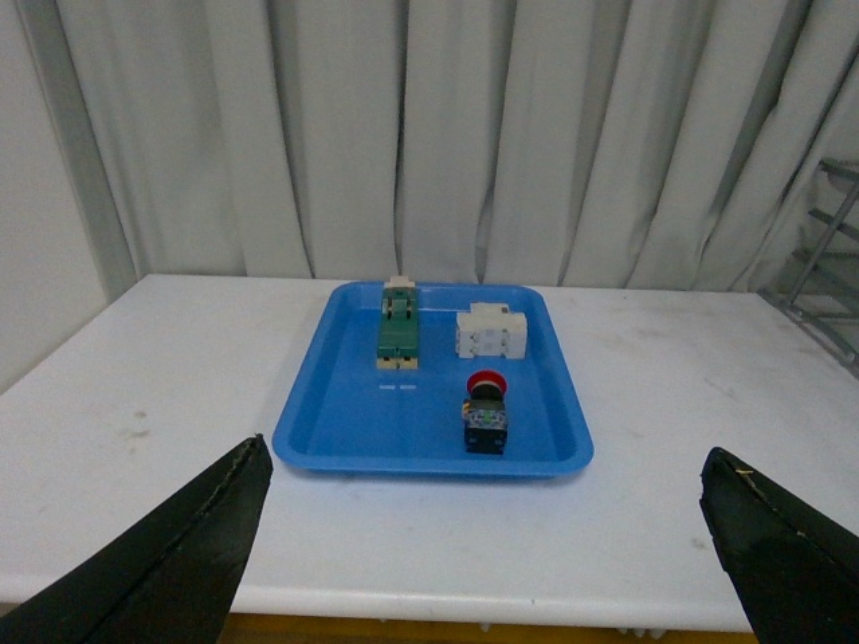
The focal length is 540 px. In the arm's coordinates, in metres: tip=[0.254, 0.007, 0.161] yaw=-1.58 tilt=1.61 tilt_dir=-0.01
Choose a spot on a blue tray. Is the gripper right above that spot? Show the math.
Blue tray: at (337, 417)
Going straight down, the gripper lands: below the picture
Offset right in the picture ≈ -0.090 m
Offset up in the picture ≈ 0.330 m
Picture right, in the arm's axes = (cos(yaw), sin(yaw)) = (cos(-1.58), sin(-1.58)) = (-0.009, -1.000)
Picture up, in the arm's axes = (-sin(yaw), cos(yaw)) = (1.000, -0.009)
Move = offset right * picture right + offset up * picture up = -0.090 * (-0.009, -1.000) + 0.330 * (1.000, -0.009) = (0.331, 0.087) m
Goal = tip + move = (0.254, 0.007) + (0.331, 0.087) = (0.585, 0.094) m
Distance to move = sqrt(0.331^2 + 0.087^2) = 0.342 m
Lined up (within 0.02 m)? 0.342 >= 0.02, so no
